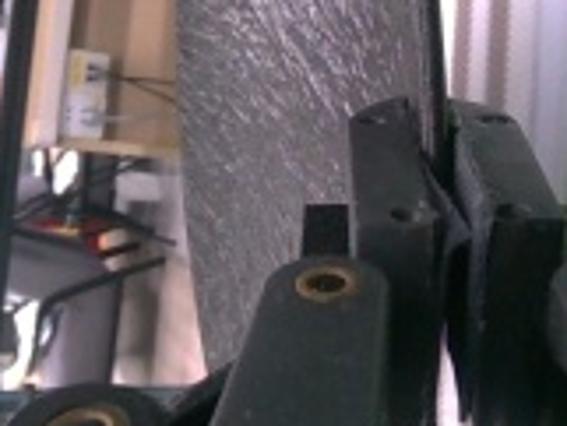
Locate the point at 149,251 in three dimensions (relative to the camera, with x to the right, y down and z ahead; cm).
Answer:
(-61.1, 17.2, 364.3)

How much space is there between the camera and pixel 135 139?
1.610m

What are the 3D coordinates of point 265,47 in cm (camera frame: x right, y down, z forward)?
(-0.4, -4.4, 19.9)

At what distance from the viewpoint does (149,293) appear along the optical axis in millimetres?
3748

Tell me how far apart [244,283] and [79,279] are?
10.921ft

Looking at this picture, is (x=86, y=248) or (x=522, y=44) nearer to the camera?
(x=522, y=44)

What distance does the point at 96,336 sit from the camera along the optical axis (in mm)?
3383

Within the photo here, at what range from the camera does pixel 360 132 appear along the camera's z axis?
0.112m

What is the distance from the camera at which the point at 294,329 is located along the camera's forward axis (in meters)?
0.071

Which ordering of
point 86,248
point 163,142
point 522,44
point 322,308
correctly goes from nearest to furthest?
point 322,308, point 522,44, point 163,142, point 86,248

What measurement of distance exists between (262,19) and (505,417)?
0.137 m

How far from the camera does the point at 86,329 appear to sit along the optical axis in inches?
132.45

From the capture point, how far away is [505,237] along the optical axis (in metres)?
0.081

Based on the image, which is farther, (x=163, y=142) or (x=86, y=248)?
(x=86, y=248)

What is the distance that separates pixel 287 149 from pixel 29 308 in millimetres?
3404

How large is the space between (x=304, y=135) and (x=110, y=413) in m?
0.127

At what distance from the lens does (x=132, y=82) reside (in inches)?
62.64

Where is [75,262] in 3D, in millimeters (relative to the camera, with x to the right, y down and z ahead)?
(-889, 206, 3422)

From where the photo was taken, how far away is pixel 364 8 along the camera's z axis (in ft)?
0.506

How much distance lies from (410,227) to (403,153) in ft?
0.066

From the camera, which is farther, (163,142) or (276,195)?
(163,142)

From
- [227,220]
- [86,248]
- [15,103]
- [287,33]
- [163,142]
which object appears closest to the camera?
[287,33]

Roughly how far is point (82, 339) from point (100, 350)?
8.9cm
